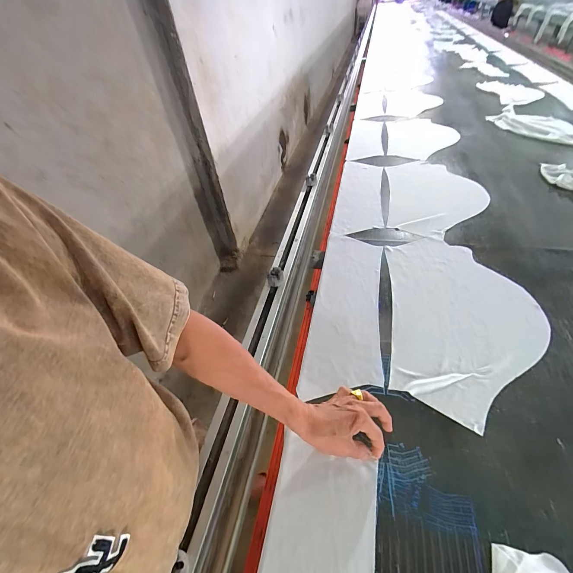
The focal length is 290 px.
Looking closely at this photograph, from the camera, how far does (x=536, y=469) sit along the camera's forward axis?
416 mm

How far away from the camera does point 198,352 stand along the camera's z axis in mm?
377

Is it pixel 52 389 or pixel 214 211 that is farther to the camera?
pixel 214 211

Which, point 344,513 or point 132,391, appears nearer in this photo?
point 132,391

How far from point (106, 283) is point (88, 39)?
3.562 feet

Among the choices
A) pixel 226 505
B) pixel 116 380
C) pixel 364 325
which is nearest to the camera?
pixel 116 380

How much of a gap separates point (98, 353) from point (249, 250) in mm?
1875

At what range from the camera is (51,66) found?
31.88 inches

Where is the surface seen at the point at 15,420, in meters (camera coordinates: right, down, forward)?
(-0.147, 0.073, 0.158)

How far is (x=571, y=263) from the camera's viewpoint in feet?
2.30

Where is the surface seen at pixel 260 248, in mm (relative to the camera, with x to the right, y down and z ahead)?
(-185, -267, 2055)

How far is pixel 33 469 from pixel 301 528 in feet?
1.18

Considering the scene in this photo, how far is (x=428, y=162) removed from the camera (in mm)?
1151

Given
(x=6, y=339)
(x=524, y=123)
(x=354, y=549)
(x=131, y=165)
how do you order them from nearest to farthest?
(x=6, y=339), (x=354, y=549), (x=131, y=165), (x=524, y=123)

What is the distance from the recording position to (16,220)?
18.7 cm

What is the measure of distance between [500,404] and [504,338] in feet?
0.47

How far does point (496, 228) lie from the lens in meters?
0.80

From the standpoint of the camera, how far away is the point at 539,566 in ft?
1.12

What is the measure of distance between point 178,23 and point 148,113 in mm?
355

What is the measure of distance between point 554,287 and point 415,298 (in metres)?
0.32

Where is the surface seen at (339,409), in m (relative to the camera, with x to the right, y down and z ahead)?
(0.076, 0.177, 0.416)

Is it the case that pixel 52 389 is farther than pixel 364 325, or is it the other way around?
pixel 364 325

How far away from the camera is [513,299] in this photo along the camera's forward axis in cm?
62.1
